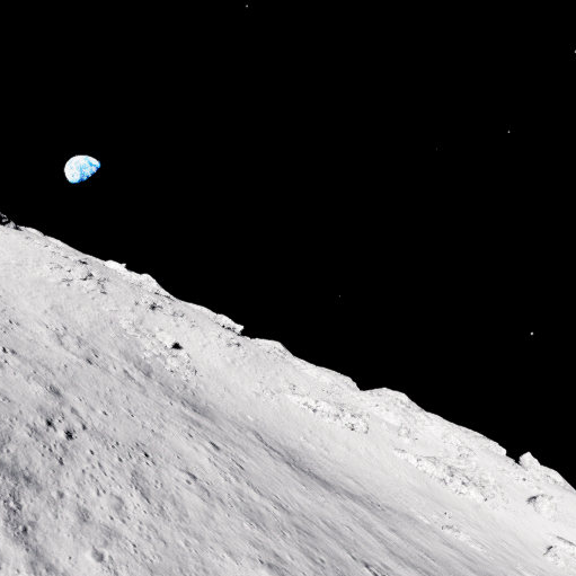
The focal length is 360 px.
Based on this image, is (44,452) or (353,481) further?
(353,481)

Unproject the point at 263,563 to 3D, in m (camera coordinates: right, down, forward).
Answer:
(-1.00, 10.89, 13.41)

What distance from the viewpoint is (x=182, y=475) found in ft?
54.6

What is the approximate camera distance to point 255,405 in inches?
1594

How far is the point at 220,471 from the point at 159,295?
4092cm

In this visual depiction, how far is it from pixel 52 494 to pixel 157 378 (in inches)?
820

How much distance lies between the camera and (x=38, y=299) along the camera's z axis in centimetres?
3286

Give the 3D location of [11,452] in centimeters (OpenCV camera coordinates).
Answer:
(-988, 591, 1179)

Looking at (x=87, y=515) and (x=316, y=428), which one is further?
(x=316, y=428)

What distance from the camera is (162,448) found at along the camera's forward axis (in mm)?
18294

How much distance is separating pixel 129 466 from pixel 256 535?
6390 mm

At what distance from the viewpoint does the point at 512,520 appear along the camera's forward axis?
42.5 m

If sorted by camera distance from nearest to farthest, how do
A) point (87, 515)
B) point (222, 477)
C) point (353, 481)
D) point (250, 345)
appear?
point (87, 515) → point (222, 477) → point (353, 481) → point (250, 345)

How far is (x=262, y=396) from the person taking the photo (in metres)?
43.7

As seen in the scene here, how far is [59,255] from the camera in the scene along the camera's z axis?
48060 millimetres

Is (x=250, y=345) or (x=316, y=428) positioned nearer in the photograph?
(x=316, y=428)

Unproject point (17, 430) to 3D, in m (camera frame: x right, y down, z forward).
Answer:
(-10.66, 5.62, 13.06)

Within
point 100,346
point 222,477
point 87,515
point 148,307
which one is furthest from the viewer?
point 148,307

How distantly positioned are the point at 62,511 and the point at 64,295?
31.1 meters

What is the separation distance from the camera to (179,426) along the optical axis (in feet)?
74.1

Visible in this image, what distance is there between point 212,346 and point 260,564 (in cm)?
3672

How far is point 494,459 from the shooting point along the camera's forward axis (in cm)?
5752

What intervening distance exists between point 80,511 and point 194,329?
1557 inches
